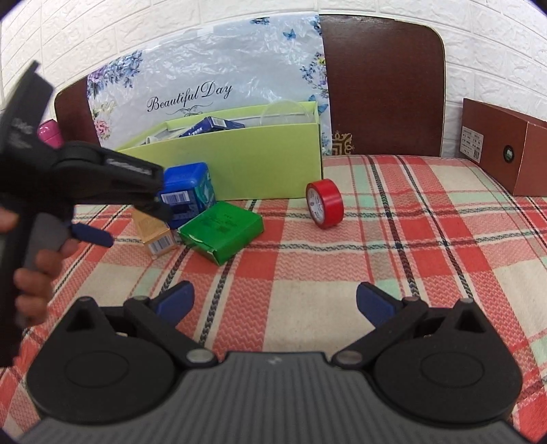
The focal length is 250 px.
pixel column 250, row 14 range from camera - 323 mm.
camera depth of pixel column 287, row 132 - 252 mm.
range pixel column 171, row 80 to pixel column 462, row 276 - 501 mm.
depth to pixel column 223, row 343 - 156 mm.
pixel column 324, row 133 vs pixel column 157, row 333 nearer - Pixel column 157, row 333.
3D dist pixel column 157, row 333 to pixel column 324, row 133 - 404 mm.
